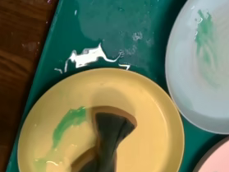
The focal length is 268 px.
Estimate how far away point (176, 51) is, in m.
0.28
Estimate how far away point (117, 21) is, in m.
0.28
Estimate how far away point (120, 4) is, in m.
0.28
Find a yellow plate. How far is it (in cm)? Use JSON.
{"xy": [156, 155], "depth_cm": 32.6}
